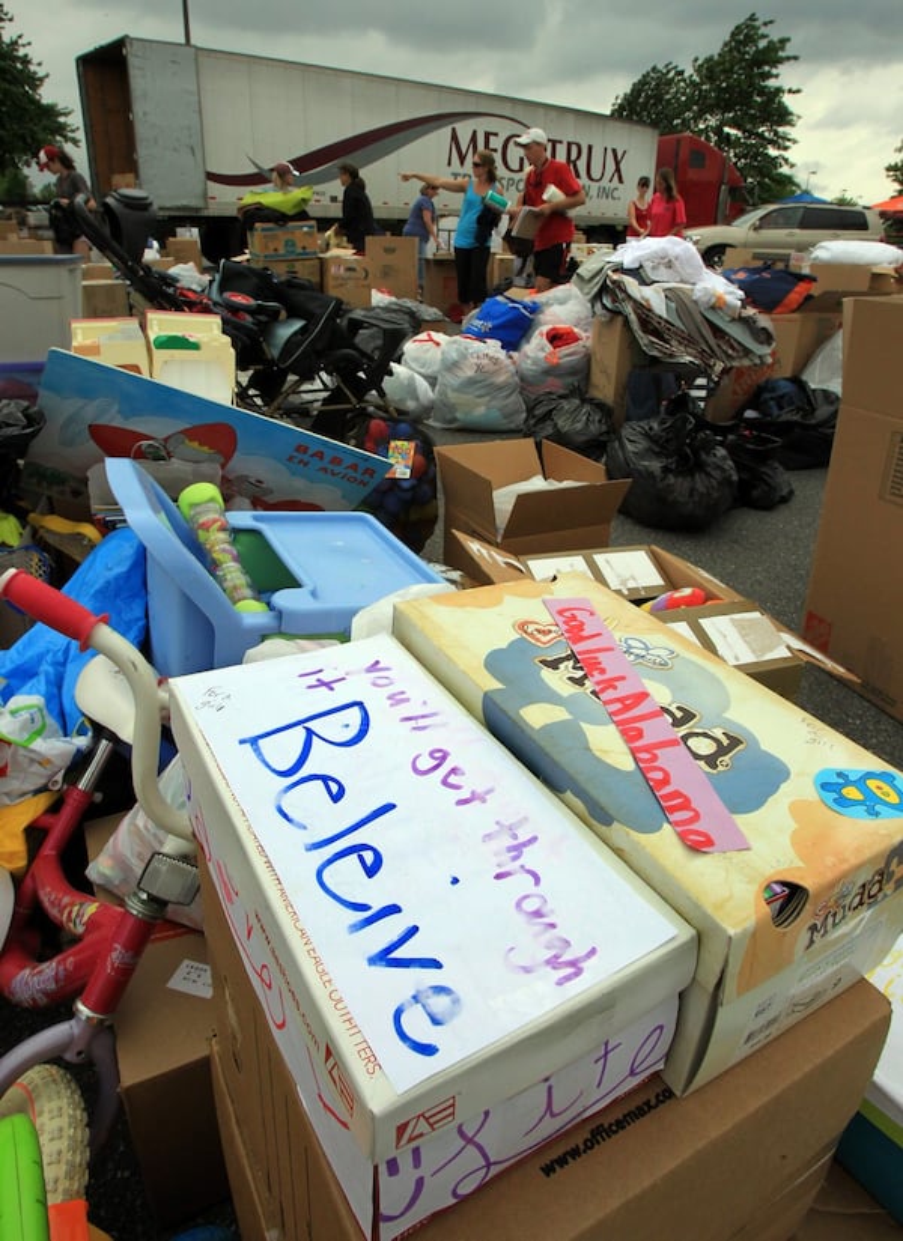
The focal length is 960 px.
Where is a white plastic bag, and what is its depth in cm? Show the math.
Position in the image: (142, 847)
Endpoints: (127, 895), (176, 755)
Span in pixels = sqrt((176 - 127)^2 + (895 - 755)^2) = 148 px
Physical span: about 16.5 cm
Distance from the camera = focal length * physical span / span in pixels = 960 * 16.5 / 148 = 107.0 cm
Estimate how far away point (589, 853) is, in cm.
64.8
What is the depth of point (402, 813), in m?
0.661
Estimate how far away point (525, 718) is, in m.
0.721
